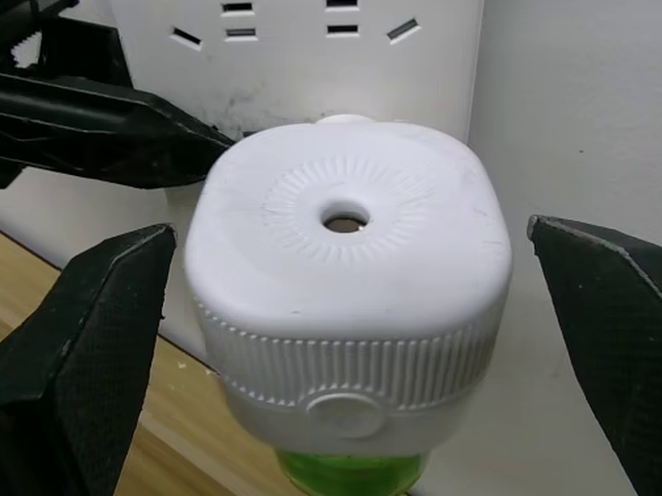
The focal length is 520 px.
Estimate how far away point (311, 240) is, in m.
0.093
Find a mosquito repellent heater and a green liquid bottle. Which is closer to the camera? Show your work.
Mosquito repellent heater: pixel (349, 262), depth ~ 8.8 cm
Green liquid bottle: pixel (352, 476), depth ~ 12.0 cm
Compare the depths: 8.8 < 12.0
Closer to the camera: mosquito repellent heater
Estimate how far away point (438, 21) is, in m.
0.125
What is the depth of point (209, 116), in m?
0.147
